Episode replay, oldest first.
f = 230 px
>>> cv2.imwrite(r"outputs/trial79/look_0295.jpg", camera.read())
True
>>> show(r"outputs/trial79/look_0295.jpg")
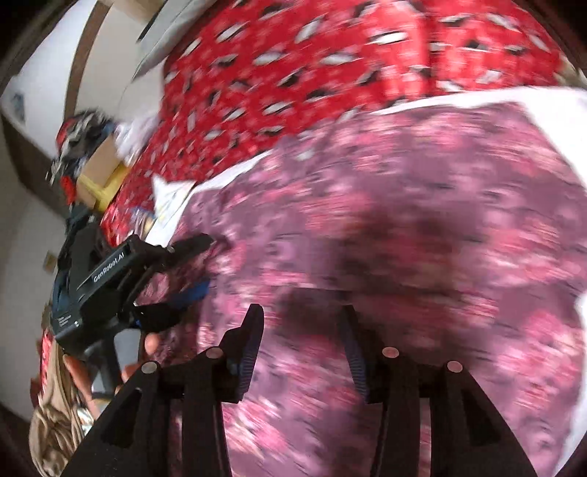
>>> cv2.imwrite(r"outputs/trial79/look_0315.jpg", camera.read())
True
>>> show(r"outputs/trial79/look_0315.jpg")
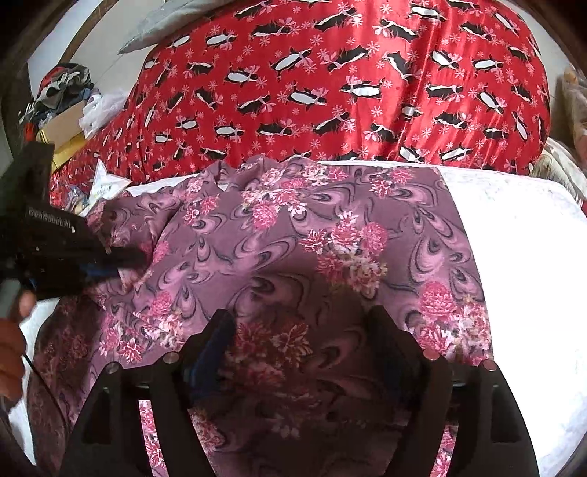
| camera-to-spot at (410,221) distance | 136 millimeters. |
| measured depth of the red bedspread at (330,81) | 246 millimeters. |
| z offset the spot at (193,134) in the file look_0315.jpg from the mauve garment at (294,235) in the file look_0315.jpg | 192 millimeters. |
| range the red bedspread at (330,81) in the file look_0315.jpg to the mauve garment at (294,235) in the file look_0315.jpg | 245 millimeters. |
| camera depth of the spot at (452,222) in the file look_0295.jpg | 119 millimeters. |
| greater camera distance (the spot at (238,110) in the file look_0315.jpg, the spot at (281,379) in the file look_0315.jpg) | The spot at (238,110) in the file look_0315.jpg. |
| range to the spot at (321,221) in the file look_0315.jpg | 156 millimeters. |
